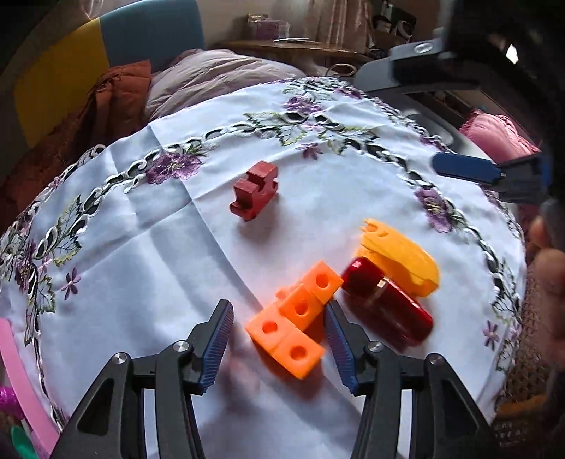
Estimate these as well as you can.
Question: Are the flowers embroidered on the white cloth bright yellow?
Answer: No, the embroidered flowers are purple.

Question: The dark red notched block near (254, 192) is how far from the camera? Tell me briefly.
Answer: From the lens, the dark red notched block near (254, 192) is about 0.144 m away.

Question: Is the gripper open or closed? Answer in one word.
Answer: Open

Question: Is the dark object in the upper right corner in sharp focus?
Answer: No, it looks blurry compared with the things on the table.

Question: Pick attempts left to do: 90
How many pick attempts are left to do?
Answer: 90 pick attempts

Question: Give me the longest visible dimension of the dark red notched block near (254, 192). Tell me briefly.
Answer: A ruler laid along the dark red notched block near (254, 192) would read about 0.047 m.

